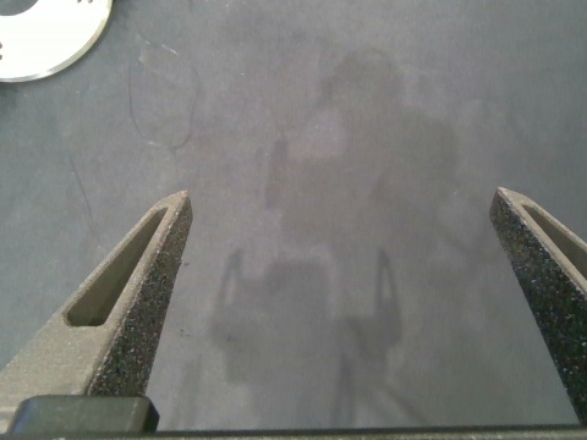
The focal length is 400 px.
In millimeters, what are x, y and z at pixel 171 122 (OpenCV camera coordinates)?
(-86, -69, 286)

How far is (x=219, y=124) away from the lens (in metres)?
0.286

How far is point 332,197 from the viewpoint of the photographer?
0.282 metres

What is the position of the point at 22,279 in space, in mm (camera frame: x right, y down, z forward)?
(-184, 40, 276)

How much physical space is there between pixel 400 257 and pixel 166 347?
17.2 cm

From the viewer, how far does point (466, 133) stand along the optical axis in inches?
11.31

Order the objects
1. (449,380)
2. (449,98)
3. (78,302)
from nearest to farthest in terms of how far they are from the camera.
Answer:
(78,302)
(449,380)
(449,98)

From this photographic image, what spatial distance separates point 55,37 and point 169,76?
8.1 cm

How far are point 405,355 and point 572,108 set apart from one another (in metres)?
0.223

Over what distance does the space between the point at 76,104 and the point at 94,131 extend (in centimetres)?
2.4

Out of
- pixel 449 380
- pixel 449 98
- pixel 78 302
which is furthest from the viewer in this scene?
pixel 449 98

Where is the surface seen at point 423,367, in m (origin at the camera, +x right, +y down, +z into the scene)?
(0.090, 0.102, 0.270)

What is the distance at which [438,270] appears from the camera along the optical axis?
27.7cm

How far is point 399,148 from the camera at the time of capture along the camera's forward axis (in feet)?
0.937

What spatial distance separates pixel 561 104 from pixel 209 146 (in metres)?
0.264

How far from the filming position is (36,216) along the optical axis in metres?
0.279

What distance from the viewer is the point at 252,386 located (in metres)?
0.269

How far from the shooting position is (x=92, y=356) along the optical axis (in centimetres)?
7.1

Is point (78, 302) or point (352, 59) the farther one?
point (352, 59)

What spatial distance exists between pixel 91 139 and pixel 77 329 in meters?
0.244

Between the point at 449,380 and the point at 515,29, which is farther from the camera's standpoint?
the point at 515,29

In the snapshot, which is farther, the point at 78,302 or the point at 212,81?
the point at 212,81

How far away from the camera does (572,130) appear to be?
0.288 metres
